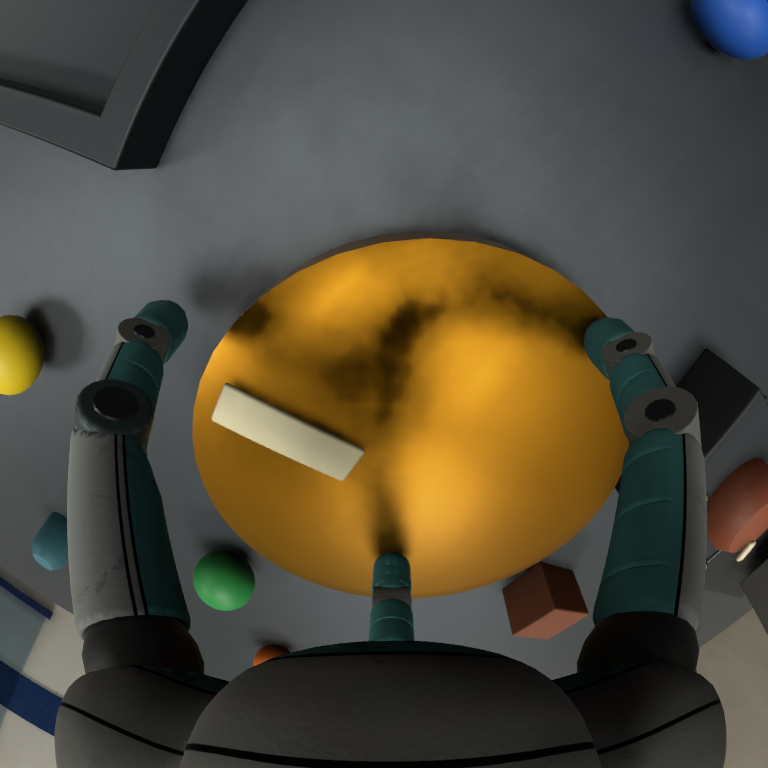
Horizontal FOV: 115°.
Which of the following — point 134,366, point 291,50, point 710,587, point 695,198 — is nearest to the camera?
point 134,366

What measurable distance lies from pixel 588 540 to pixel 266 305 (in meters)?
0.303

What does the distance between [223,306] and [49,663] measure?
236.1 centimetres

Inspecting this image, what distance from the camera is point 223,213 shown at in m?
0.153

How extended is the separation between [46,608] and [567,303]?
250.4 centimetres

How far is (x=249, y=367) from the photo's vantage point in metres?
0.152

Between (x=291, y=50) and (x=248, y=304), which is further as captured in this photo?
(x=248, y=304)

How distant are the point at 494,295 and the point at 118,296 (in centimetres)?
18.8

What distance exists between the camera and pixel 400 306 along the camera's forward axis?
14.0 centimetres

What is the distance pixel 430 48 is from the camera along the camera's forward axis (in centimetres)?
11.8

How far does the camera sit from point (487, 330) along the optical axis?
145mm

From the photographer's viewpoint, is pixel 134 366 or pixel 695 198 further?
pixel 695 198

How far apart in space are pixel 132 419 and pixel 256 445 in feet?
0.305

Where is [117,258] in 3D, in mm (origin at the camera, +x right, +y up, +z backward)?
(-139, 65, -159)

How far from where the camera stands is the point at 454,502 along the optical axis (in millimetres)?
189

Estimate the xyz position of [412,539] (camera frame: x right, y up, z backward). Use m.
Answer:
(0.016, -0.088, -0.204)

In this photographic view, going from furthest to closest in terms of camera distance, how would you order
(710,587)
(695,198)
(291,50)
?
(710,587) > (695,198) > (291,50)

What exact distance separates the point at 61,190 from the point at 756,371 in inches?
18.62

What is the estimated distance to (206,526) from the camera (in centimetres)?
25.7

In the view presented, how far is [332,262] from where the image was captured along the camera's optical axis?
135 millimetres

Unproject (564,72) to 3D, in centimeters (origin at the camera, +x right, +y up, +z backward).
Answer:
(8.1, 14.0, -11.9)

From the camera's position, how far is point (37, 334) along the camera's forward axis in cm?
16.7
